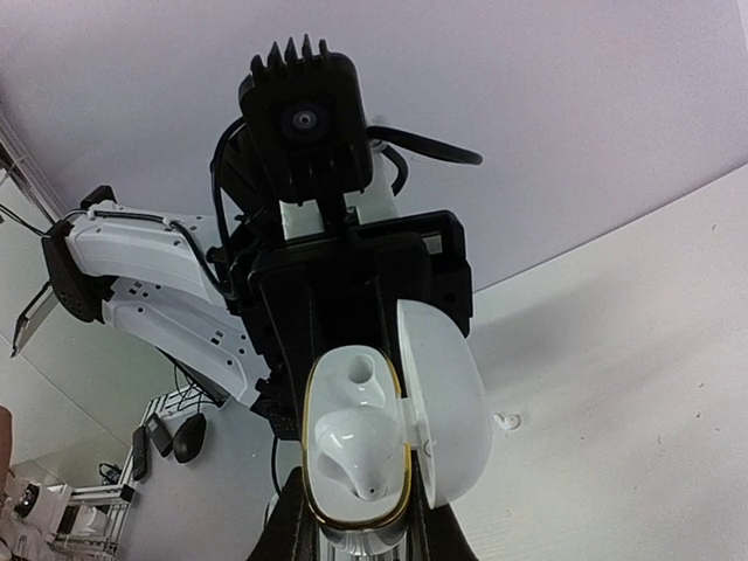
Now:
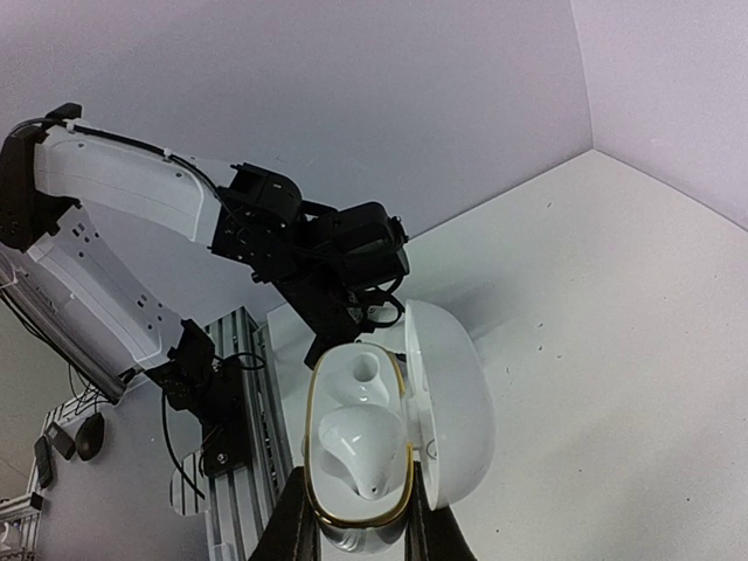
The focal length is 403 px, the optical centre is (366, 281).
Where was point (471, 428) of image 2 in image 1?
on the gripper
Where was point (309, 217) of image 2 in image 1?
moved
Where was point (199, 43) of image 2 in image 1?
[312, 25]
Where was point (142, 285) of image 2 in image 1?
moved
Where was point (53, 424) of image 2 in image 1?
[154, 416]
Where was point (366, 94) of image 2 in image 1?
[513, 85]
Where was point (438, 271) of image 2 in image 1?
[589, 300]
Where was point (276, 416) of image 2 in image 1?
hidden
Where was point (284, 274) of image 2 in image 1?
moved
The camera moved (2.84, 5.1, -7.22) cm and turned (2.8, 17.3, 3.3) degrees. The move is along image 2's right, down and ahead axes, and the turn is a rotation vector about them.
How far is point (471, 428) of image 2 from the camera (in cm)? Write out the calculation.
In image 1: it moves with the camera, so can't triangulate
Estimated depth ~ 7.3 cm
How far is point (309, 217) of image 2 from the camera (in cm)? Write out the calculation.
In image 1: it moved, so can't triangulate
Estimated depth ~ 38.2 cm
